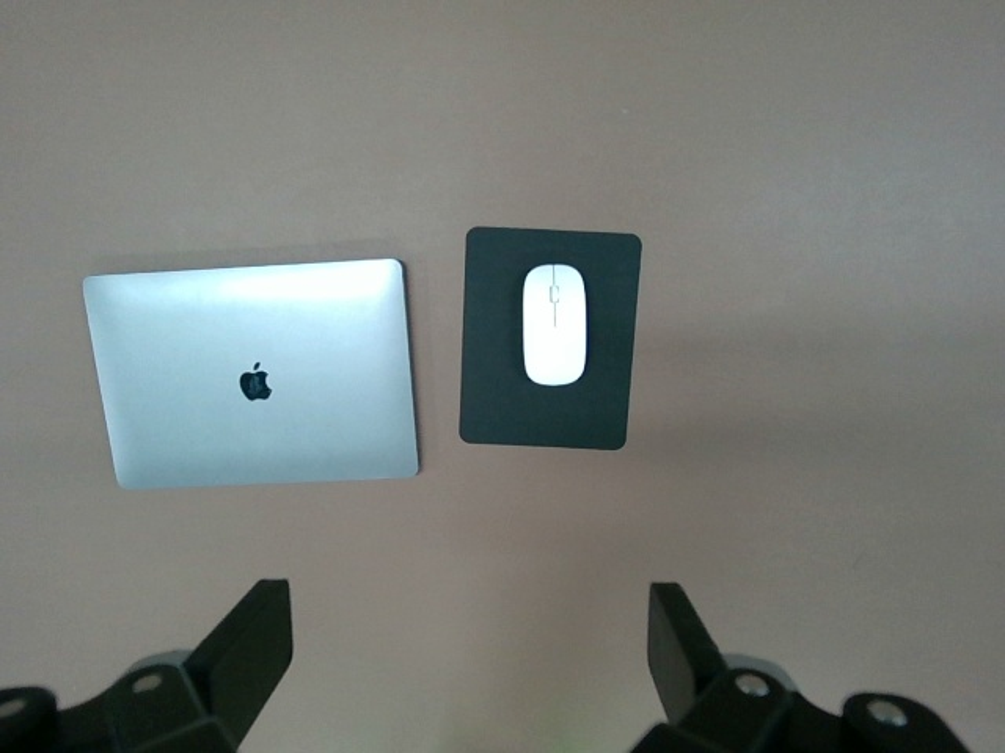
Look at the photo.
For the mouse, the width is 5.8 centimetres.
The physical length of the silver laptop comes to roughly 30.5 centimetres.
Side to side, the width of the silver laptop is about 20.9 centimetres.
